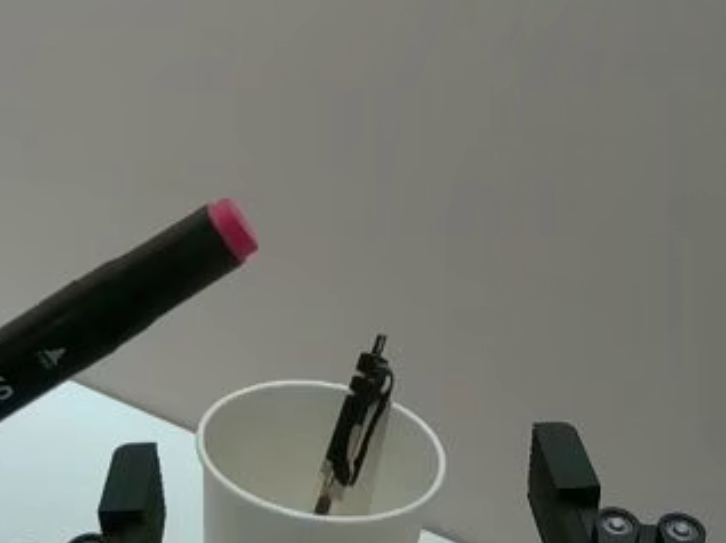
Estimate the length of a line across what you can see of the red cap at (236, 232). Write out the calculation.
Real size ≈ 1.3 cm
Edges: (217, 201), (249, 254)
Apparent size = √((249 − 217)² + (254 − 201)²) = 62 px
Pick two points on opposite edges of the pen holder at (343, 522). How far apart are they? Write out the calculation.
Real size ≈ 7.2 cm
Edges: (205, 528), (420, 519)
Apparent size = √((420 − 205)² + (528 − 519)²) = 215 px
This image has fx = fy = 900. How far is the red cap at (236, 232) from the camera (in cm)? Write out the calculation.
Distance from the camera = focal length × real size ÷ apparent size = 900 × 1.3 ÷ 62 = 18.9 cm
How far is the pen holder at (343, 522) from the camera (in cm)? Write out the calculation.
Distance from the camera = focal length × real size ÷ apparent size = 900 × 7.2 ÷ 215 = 30.1 cm
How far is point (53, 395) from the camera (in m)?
0.537
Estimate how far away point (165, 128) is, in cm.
48.2
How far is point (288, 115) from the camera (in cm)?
44.5
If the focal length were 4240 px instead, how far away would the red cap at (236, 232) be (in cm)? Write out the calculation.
Distance from the camera = focal length × real size ÷ apparent size = 4240 × 1.3 ÷ 62 = 88.9 cm
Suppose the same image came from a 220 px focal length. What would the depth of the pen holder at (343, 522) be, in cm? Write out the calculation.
Distance from the camera = focal length × real size ÷ apparent size = 220 × 7.2 ÷ 215 = 7.4 cm
